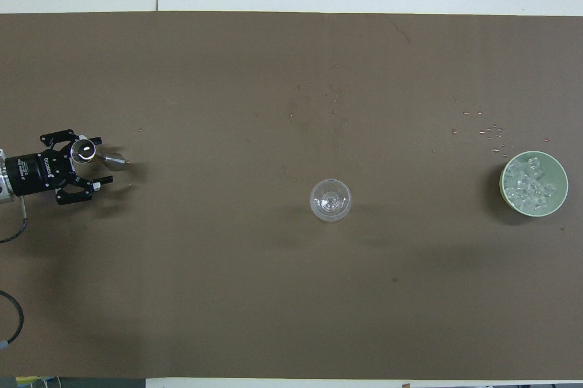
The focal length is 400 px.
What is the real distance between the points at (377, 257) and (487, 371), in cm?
32.1
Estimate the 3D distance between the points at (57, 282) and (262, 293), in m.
0.429
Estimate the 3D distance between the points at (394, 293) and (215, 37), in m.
0.687
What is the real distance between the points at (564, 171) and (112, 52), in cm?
100.7
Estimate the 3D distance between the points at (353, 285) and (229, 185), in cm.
34.1
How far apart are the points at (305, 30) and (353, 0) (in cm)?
13.4
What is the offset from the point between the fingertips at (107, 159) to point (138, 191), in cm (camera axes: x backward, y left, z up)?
-3.0, -4.9, -6.8
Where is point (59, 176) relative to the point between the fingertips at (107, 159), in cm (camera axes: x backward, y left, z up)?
5.9, 6.1, -3.6
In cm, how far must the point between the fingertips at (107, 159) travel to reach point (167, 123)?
14.2
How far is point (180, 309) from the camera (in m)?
0.821
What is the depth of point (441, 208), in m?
0.849
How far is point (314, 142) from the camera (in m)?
0.868
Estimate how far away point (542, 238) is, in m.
0.843
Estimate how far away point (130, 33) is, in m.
0.890
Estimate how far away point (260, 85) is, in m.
0.882
